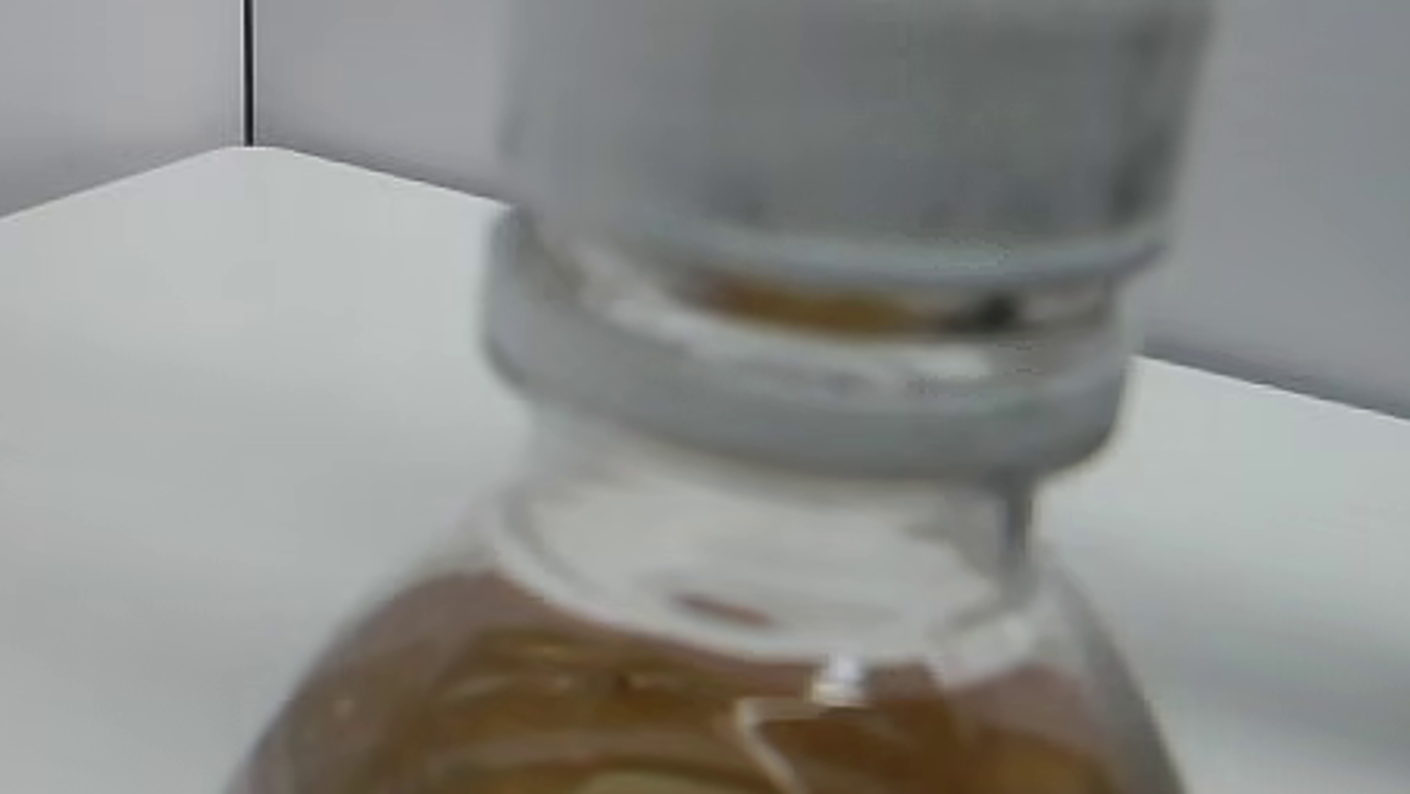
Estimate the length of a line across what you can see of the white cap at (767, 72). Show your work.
Physical size ≈ 28.9 cm
Edges: (511, 51), (1187, 107)
Apparent size = √((1187 − 511)² + (107 − 51)²) = 678 px
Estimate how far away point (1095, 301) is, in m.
0.636
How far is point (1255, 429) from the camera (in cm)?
56.6
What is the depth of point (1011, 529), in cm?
47.4
